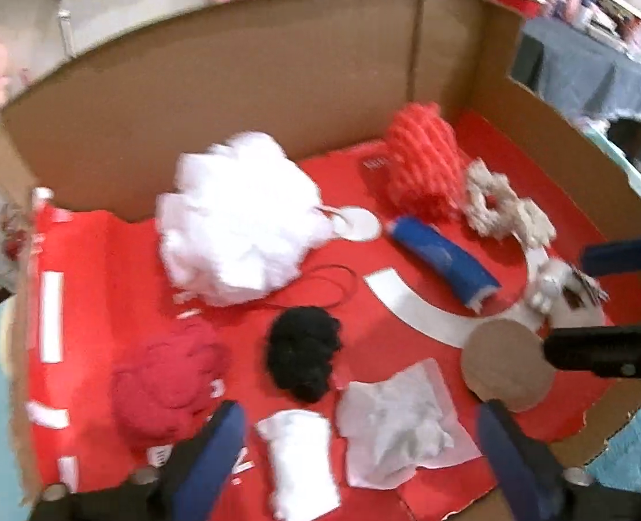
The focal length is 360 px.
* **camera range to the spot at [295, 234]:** 17.5 centimetres
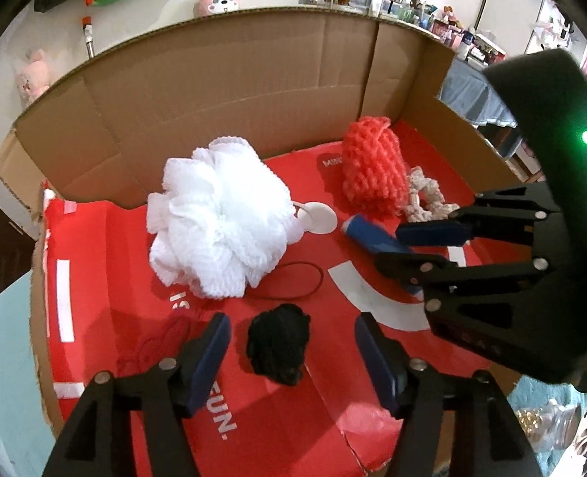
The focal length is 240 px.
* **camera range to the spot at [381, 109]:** 21.6 centimetres
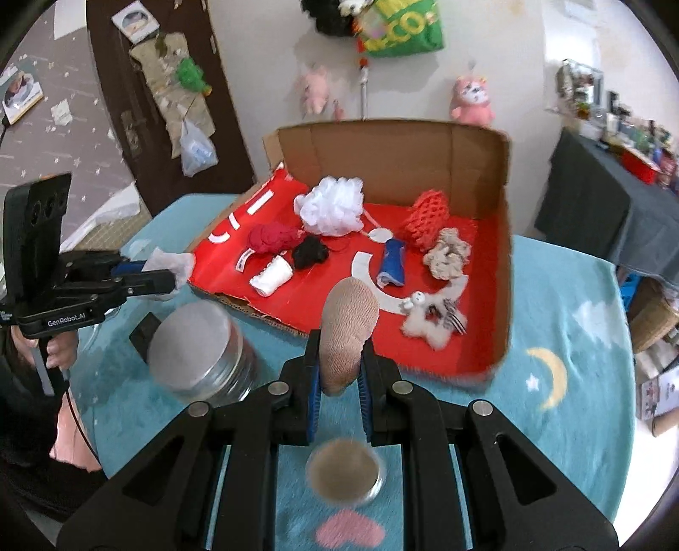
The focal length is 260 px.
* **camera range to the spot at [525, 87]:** 66.3 centimetres
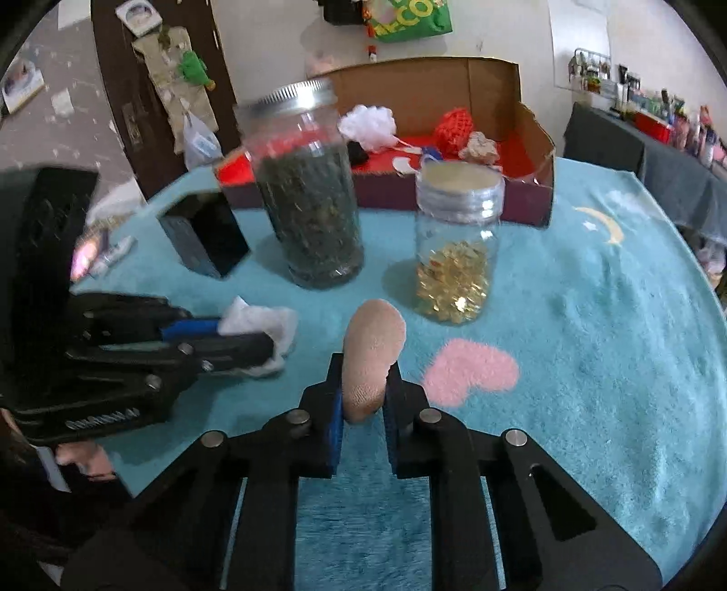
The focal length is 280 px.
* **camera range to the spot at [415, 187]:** 21.4 centimetres
